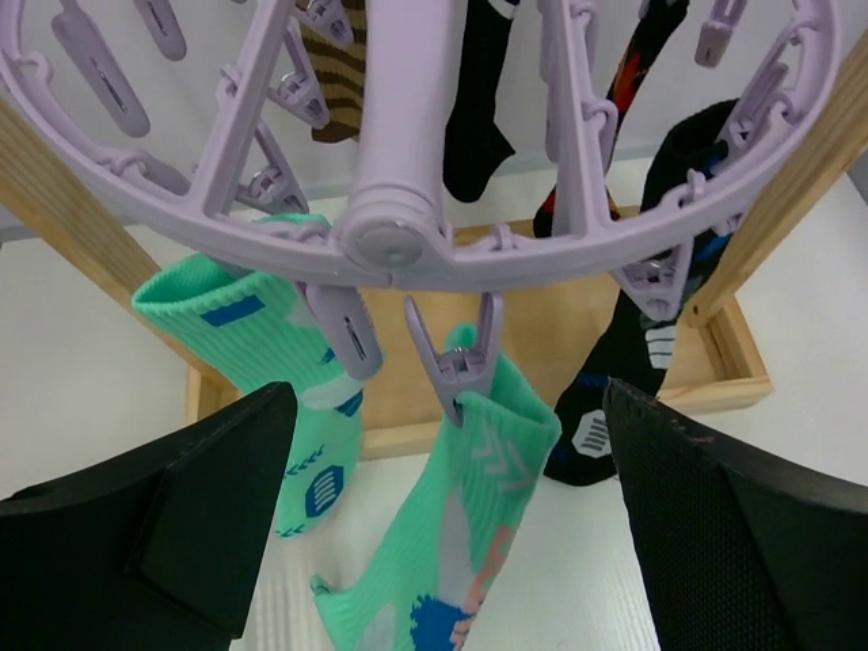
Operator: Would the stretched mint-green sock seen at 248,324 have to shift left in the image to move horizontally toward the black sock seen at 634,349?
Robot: No.
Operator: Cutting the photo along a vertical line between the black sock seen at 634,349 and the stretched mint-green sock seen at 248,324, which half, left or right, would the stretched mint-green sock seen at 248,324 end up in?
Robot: Left.
